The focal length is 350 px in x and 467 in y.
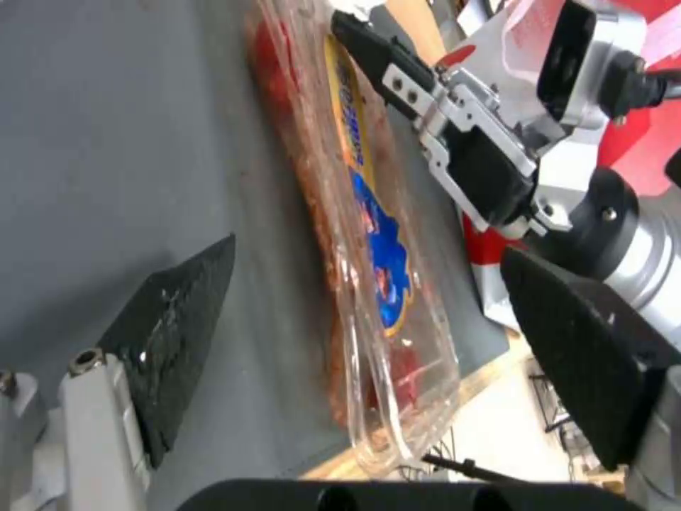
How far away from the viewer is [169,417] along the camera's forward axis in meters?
0.084

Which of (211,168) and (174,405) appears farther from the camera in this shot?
(211,168)

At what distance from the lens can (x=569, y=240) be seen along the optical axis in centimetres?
20.9

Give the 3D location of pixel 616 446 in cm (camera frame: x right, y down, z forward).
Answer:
(6.3, 3.3, 7.7)

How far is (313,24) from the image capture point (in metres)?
0.199

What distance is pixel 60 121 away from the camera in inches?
4.51

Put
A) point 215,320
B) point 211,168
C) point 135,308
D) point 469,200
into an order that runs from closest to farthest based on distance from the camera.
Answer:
1. point 135,308
2. point 215,320
3. point 211,168
4. point 469,200

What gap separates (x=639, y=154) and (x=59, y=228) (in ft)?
1.324

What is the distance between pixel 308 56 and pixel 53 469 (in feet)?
0.551

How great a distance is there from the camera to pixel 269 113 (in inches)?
8.12

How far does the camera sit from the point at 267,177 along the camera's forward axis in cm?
18.8

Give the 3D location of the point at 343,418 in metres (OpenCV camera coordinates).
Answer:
(0.001, 0.061, 0.173)

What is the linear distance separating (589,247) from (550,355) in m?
0.142

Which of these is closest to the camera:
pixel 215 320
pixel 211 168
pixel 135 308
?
pixel 135 308

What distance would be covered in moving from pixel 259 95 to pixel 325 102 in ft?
0.152

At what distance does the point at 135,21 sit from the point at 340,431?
0.172 metres

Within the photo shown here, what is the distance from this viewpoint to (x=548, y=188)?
0.635ft

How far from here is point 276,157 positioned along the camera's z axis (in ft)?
0.655

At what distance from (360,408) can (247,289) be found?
6.6 cm

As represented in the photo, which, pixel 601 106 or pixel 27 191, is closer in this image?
pixel 27 191

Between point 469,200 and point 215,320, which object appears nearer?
point 215,320

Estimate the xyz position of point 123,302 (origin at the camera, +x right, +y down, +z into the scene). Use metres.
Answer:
(-0.073, 0.012, 0.114)

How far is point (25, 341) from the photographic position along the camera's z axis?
9.2cm
